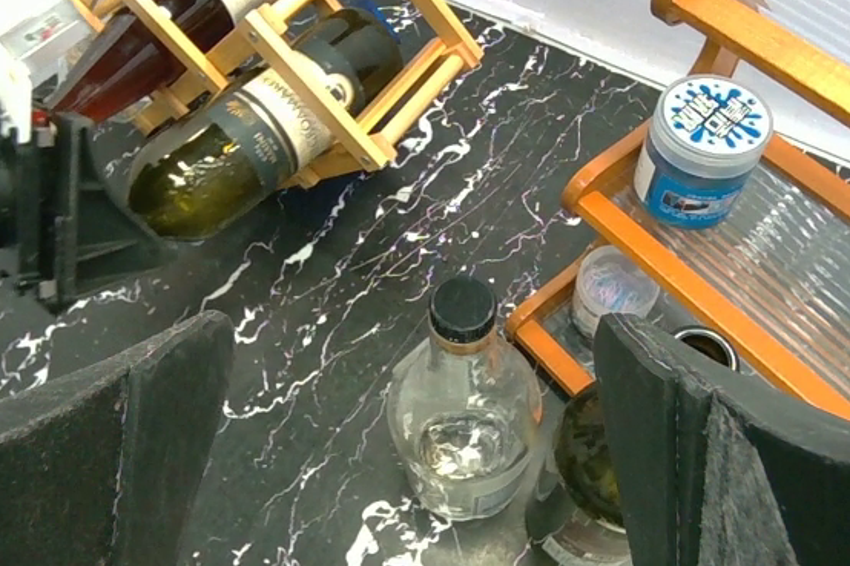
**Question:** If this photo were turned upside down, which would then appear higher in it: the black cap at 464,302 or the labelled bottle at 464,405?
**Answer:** the labelled bottle

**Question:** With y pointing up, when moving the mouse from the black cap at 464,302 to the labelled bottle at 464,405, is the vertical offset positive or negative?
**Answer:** negative

